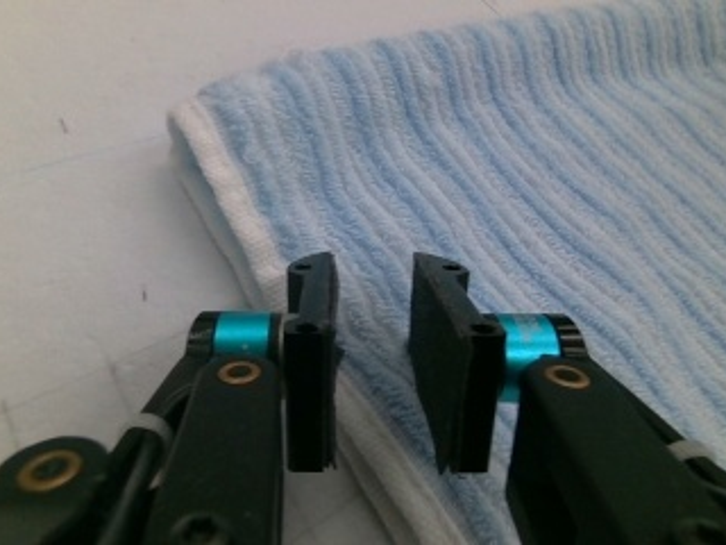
1. How much larger is the depth of the spot at pixel x=581, y=157 than that of the spot at pixel x=243, y=321 (cm)?
9.4
2. Compare the depth of the spot at pixel x=663, y=69 and the spot at pixel x=187, y=248. Which is farther?
spot at pixel x=663, y=69
3. Camera-to-spot at pixel x=618, y=128 range (cm)?
18.8
4. The spot at pixel x=62, y=359 is how far from the camera (cm)?
9.6
5. What's the straight distance from the spot at pixel x=618, y=128 over to the spot at pixel x=243, y=321 (cm)?
16.8
6. Quick one: depth of the spot at pixel x=44, y=219 (cm)?
11.1
7. From the spot at pixel x=581, y=157, how far is the spot at pixel x=663, y=69 (cm)?
8.2
